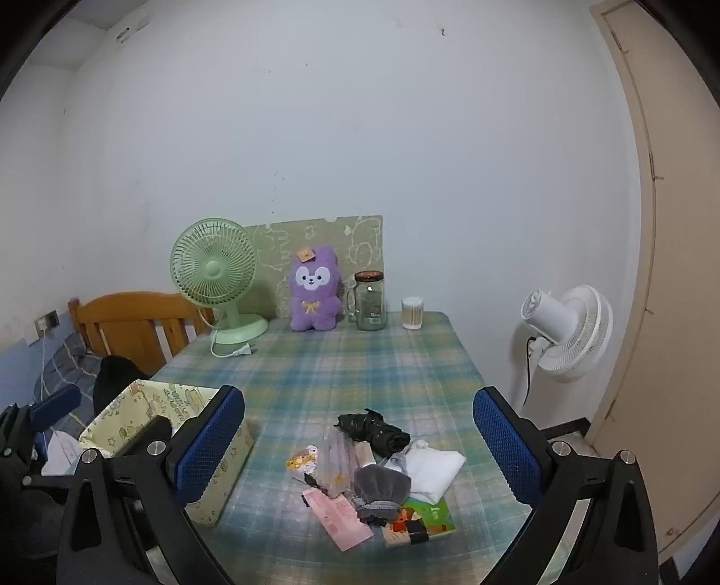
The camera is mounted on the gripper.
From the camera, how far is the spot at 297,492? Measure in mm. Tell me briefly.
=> In camera coordinates, the spot at 297,492 has a depth of 271 mm.
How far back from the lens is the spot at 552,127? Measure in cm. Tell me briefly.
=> Looking through the camera, the spot at 552,127 is about 56.9 cm away.
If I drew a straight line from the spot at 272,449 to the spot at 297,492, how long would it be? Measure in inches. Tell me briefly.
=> Taking depth into account, the spot at 272,449 and the spot at 297,492 are 3.3 in apart.
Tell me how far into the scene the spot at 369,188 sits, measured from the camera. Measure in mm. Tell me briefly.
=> The spot at 369,188 lies at roughly 685 mm from the camera.
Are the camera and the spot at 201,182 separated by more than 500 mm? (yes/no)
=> yes
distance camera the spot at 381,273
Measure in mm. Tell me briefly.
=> The spot at 381,273 lies at roughly 661 mm from the camera.
